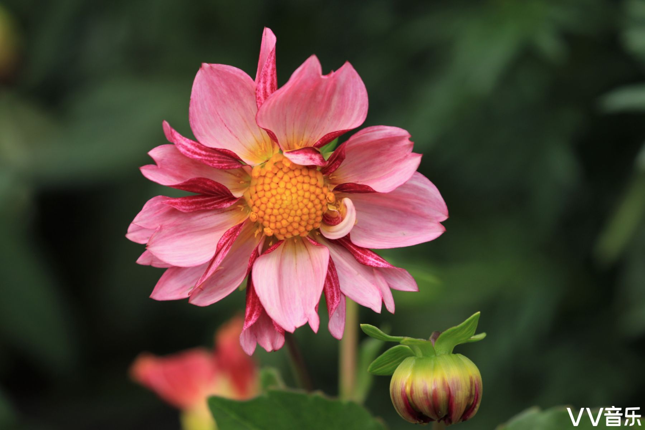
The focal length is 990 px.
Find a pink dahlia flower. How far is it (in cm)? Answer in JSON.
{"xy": [284, 199], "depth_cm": 24.4}
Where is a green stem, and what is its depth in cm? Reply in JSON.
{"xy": [348, 352], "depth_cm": 29.4}
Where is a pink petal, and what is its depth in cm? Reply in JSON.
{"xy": [315, 107], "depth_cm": 23.3}
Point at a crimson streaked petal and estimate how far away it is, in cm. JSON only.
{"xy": [191, 170], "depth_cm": 24.0}
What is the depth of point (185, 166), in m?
0.238
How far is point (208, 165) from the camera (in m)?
0.239
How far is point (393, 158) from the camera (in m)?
0.235
